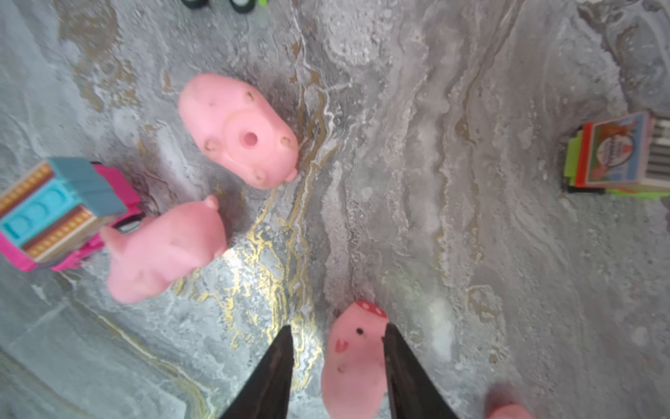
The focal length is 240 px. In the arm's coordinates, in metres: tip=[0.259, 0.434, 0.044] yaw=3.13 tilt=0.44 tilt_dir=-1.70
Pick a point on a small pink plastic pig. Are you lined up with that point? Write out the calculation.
Small pink plastic pig: pixel (236, 127)
Spot straight below the gripper: (334, 319)
Error right in the picture ≈ -0.038 m
Error up in the picture ≈ 0.079 m
Picture right, in the arm's axes = (cos(yaw), sin(yaw)) = (cos(3.13), sin(3.13)) = (-1.000, 0.012)
Picture up, in the arm's axes = (-sin(yaw), cos(yaw)) = (-0.012, -1.000)
Move = error right * picture right + error up * picture up = -0.038 * (-1.000, 0.012) + 0.079 * (-0.012, -1.000) = (0.037, -0.079) m
Target = tip + move = (0.259, 0.434) + (0.037, -0.079) = (0.296, 0.355) m
Distance to move = sqrt(0.037^2 + (-0.079)^2) = 0.087 m
Lined up (within 0.02 m)? 0.087 >= 0.02, so no
